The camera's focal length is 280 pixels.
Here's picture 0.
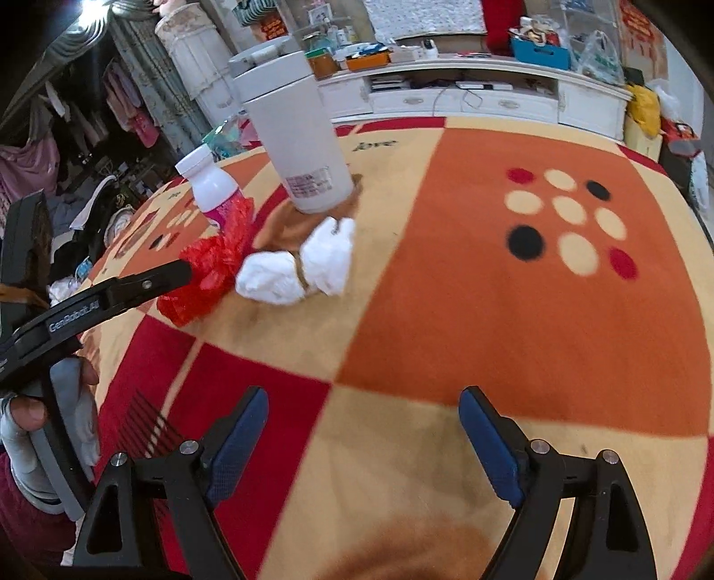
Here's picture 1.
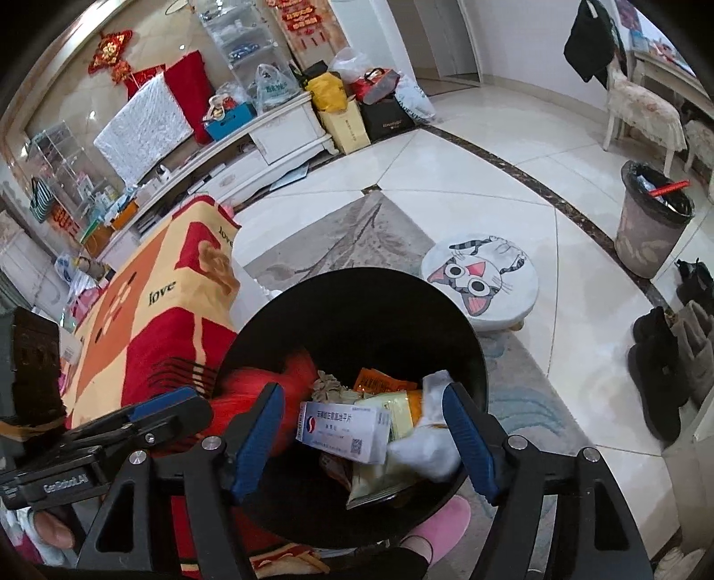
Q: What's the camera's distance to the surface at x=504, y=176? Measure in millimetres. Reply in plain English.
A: It's about 952 mm away.
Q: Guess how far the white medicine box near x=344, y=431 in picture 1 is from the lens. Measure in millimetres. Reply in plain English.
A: Somewhere near 224 mm.
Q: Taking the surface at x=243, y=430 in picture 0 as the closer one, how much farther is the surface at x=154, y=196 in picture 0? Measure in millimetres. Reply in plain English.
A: Close to 548 mm.
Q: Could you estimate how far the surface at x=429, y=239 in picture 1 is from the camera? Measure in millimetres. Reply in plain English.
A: That's 877 mm.
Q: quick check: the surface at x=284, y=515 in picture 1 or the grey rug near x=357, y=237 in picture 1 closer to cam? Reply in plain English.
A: The surface at x=284, y=515 in picture 1, I think.
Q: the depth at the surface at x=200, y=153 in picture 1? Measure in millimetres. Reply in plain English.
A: Its depth is about 1309 mm.
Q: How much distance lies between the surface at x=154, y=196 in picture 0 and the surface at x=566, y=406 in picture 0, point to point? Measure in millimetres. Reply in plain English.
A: They're about 1011 mm apart.
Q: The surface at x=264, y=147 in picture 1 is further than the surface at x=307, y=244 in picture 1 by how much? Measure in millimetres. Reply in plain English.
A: My estimate is 291 mm.
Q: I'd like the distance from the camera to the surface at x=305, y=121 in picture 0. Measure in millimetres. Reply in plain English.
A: 173 mm.
